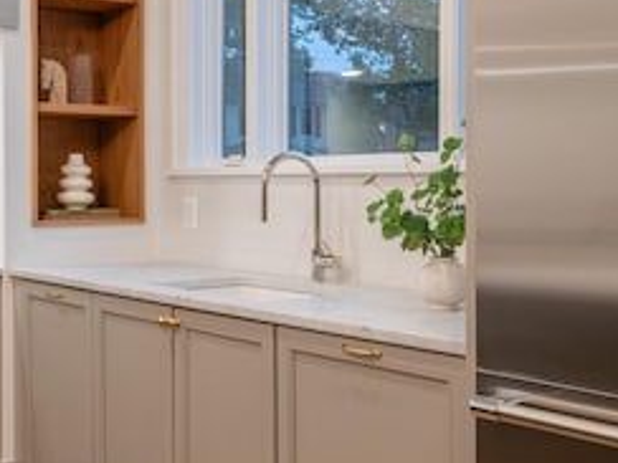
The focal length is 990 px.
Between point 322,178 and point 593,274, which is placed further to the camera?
point 322,178

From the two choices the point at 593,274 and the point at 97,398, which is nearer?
the point at 593,274

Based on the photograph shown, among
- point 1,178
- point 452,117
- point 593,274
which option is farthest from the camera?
point 1,178

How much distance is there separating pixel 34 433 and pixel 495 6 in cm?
251

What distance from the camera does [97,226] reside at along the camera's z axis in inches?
156

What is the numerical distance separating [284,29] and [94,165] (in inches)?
45.8

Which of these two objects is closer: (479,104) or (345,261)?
(479,104)

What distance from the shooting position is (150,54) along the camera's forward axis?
4.06 m

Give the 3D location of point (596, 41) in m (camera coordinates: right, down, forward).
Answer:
(0.48, -0.32, 1.71)

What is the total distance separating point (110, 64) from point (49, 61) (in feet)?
1.02

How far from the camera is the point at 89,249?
393cm

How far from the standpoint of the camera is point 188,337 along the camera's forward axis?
9.29 feet

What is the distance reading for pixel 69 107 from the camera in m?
3.83

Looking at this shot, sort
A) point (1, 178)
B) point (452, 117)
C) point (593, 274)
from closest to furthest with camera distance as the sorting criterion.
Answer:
1. point (593, 274)
2. point (452, 117)
3. point (1, 178)

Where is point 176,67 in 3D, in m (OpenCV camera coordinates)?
(-0.55, -0.68, 4.03)

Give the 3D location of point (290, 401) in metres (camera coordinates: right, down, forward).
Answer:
(-0.05, 0.42, 2.51)

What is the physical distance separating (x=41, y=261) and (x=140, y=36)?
40.4 inches

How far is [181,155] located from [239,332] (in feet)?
5.10

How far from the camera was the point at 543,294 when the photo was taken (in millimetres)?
1814

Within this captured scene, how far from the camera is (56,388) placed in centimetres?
348

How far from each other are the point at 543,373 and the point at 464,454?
33 centimetres

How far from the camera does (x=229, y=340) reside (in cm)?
269

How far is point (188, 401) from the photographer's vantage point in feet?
9.32
